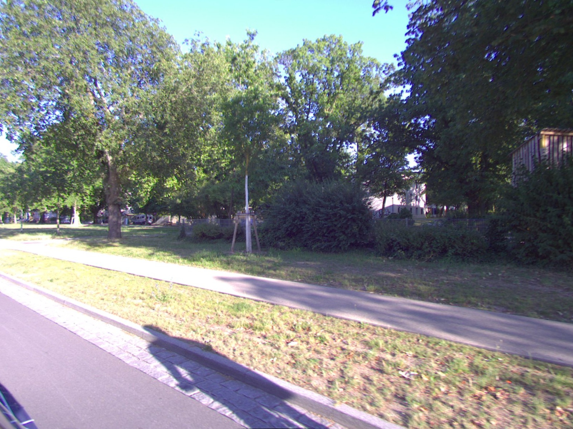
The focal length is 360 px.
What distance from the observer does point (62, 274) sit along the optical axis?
32.3 ft

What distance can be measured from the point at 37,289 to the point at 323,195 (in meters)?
8.07

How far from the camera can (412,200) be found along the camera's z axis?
77864mm

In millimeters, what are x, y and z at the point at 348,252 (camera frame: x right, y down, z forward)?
(1940, 1156, 11198)

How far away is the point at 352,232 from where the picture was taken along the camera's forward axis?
11.1 meters

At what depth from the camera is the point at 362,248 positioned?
11428 mm

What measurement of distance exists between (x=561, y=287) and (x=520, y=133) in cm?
554

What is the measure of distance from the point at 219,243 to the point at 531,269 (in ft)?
37.9

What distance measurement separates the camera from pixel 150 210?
5770cm

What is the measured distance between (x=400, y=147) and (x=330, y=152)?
9.28 meters

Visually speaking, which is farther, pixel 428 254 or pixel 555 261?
pixel 428 254

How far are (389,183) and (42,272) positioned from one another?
47.0 meters

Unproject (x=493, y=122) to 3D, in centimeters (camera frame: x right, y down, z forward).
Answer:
(561, -242, 974)

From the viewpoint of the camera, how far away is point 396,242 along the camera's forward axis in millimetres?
9777

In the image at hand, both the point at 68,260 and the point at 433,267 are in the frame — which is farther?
the point at 68,260

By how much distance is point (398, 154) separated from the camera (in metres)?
29.1

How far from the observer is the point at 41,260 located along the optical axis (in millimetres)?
13022

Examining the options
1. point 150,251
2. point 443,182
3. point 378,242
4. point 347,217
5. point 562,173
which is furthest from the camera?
point 443,182

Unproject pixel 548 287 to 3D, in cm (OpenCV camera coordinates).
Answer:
(439, 119, 606)

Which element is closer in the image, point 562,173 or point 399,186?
point 562,173

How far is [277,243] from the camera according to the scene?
12427 millimetres

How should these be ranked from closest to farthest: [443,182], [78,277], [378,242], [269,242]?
[78,277] < [378,242] < [269,242] < [443,182]

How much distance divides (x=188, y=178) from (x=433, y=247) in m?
14.0
